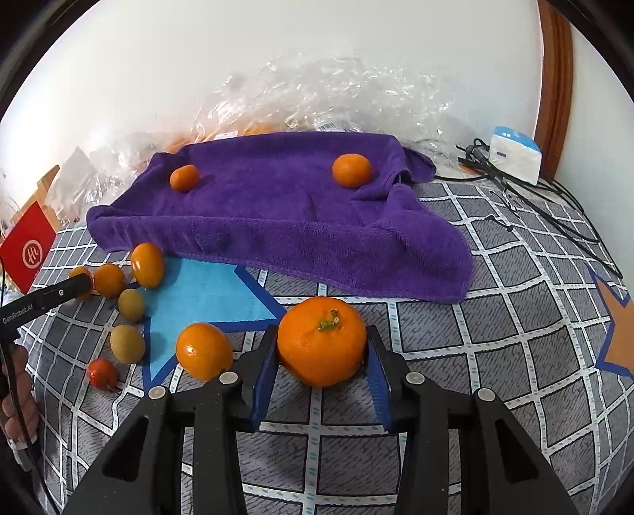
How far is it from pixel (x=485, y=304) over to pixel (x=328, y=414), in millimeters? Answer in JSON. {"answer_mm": 117}
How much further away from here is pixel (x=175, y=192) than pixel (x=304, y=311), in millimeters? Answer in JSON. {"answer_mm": 164}
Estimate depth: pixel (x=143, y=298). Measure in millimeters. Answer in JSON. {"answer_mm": 151}
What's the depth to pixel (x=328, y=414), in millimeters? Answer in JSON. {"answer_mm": 102}
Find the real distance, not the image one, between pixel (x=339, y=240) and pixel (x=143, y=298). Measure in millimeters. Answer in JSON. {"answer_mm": 153}
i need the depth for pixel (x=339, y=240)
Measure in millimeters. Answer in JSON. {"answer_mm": 138}
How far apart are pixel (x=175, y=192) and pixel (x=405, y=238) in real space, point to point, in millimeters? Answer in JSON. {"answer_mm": 288}
